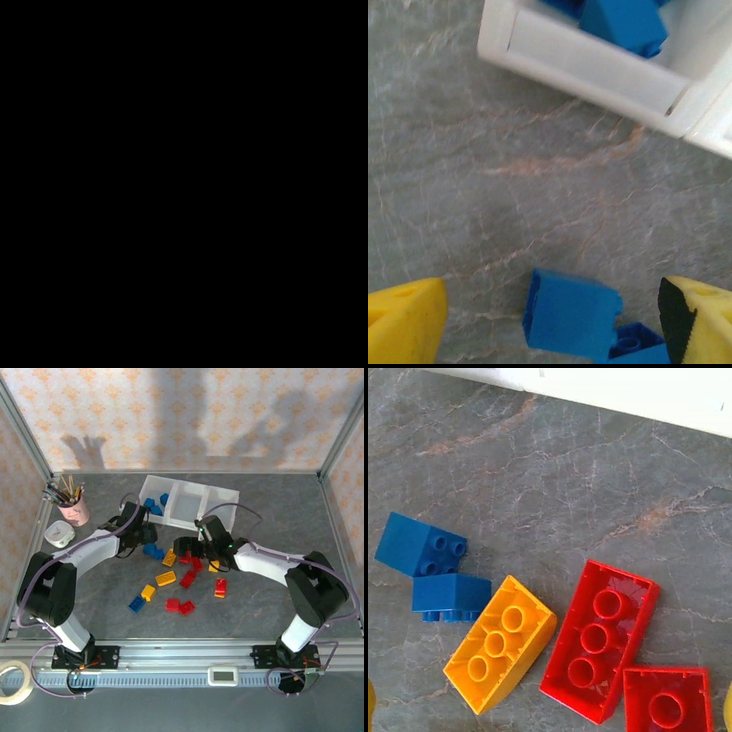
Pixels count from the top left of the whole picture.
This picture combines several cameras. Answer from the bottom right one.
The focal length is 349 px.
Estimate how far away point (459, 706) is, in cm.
20.4
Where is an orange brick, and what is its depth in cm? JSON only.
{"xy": [501, 644], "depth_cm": 17.9}
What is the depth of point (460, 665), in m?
0.18
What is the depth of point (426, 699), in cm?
21.7
